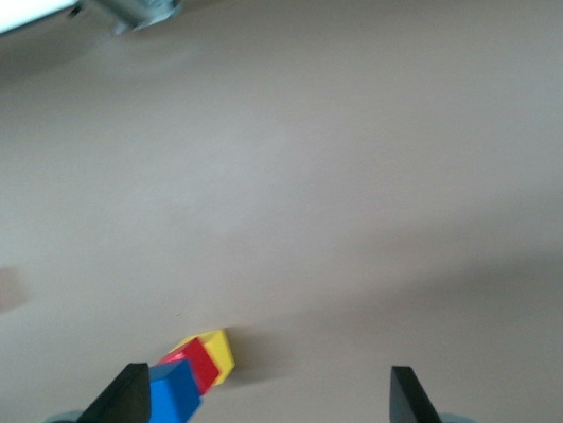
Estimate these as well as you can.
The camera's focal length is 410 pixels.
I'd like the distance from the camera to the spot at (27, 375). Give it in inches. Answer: 21.7 inches
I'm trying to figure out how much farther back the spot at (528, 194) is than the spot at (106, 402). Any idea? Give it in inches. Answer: 12.0 inches
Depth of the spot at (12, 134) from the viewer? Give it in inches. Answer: 21.0 inches
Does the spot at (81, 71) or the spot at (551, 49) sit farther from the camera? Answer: the spot at (81, 71)
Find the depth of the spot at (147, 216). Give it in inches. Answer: 20.0 inches
